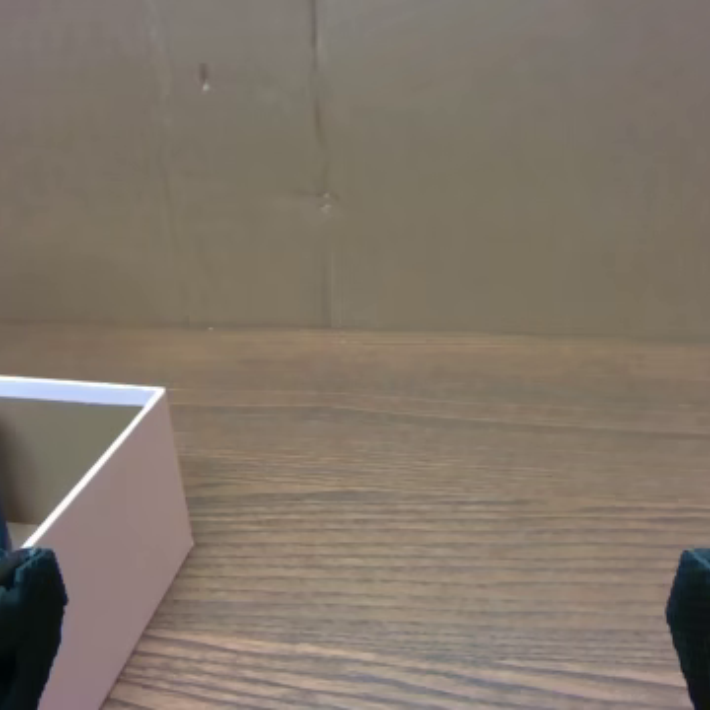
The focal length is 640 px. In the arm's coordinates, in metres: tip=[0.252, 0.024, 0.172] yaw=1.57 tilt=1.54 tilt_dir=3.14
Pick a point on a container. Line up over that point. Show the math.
Container: at (119, 531)
Going straight down, the gripper lands: below the picture
Error right in the picture ≈ -0.108 m
Error up in the picture ≈ 0.149 m
Picture right, in the arm's axes = (cos(yaw), sin(yaw)) = (cos(1.57), sin(1.57)) = (0.001, 1.000)
Picture up, in the arm's axes = (-sin(yaw), cos(yaw)) = (-1.000, 0.001)
Move = error right × picture right + error up × picture up = -0.108 × (0.001, 1.000) + 0.149 × (-1.000, 0.001) = (-0.149, -0.108) m
Goal = tip + move = (0.252, 0.024) + (-0.149, -0.108) = (0.103, -0.084) m
Distance to move = √((-0.149)² + (-0.108)²) = 0.184 m
Lined up before moving (within 0.02 m)? 0.184 ≥ 0.02, so no
